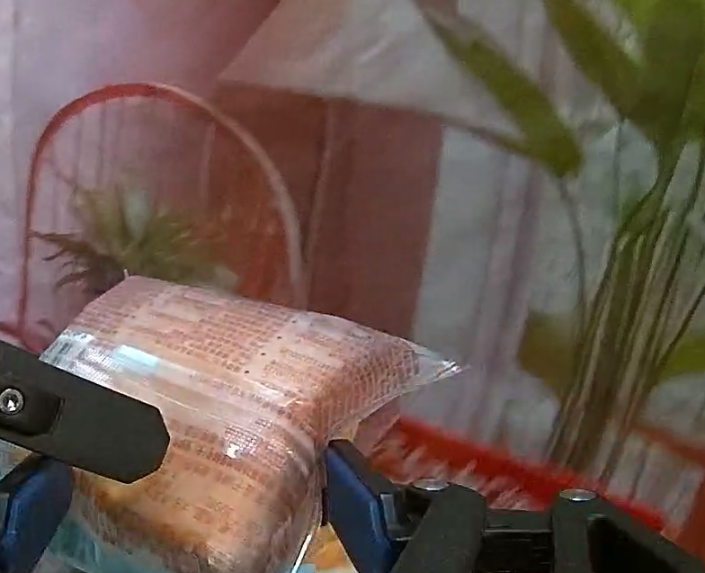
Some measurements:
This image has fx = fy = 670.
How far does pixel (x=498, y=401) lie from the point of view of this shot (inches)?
22.2
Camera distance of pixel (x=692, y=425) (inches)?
19.1
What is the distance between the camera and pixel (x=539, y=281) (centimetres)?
52.9
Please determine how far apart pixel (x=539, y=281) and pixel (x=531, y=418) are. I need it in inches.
4.6
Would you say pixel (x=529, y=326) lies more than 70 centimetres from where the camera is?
No.
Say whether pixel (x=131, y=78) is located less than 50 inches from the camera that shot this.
Yes.
